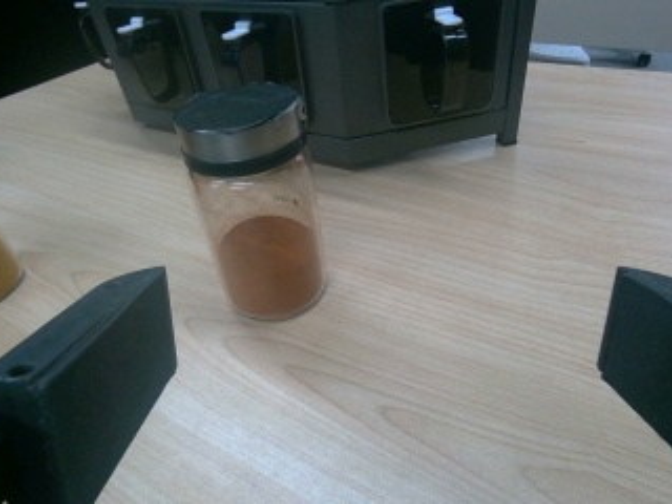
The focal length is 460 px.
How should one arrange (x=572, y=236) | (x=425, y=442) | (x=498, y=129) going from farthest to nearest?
(x=498, y=129)
(x=572, y=236)
(x=425, y=442)

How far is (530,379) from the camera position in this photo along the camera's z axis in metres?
0.198

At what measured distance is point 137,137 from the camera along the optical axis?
0.446m

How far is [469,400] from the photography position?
192mm

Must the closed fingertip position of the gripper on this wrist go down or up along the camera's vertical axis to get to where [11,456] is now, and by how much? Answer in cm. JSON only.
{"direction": "down", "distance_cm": 2.0}

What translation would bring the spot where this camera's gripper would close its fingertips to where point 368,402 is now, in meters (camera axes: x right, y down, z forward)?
(0.003, 0.058, 0.083)

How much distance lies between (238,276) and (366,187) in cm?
14.6

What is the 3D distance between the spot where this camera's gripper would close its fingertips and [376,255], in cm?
16.4

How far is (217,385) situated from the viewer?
8.22 inches

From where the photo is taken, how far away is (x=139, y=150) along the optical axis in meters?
0.420

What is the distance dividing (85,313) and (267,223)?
0.134 meters

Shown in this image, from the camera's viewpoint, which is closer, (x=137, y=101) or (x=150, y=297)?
(x=150, y=297)

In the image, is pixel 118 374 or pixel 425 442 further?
pixel 425 442

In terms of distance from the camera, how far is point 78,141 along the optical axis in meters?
0.451

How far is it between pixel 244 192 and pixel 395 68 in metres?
0.168

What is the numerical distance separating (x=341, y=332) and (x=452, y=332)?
2.14 inches

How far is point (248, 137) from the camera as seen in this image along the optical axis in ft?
0.597

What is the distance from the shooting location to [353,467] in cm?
17.3

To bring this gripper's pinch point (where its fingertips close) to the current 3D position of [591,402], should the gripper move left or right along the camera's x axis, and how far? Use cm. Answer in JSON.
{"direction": "right", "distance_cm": 9.4}

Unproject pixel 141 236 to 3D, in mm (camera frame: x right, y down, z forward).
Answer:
(-130, -10, 308)

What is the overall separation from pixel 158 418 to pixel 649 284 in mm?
189

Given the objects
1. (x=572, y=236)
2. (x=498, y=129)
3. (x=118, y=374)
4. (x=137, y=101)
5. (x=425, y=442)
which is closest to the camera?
(x=118, y=374)

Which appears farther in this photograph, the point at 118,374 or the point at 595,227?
the point at 595,227

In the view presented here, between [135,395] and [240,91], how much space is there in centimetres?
16.2

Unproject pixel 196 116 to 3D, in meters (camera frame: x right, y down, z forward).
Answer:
(-0.059, -0.057, 0.193)

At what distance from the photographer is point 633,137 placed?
0.360 meters

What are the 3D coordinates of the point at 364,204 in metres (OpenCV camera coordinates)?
(0.020, -0.033, 0.320)
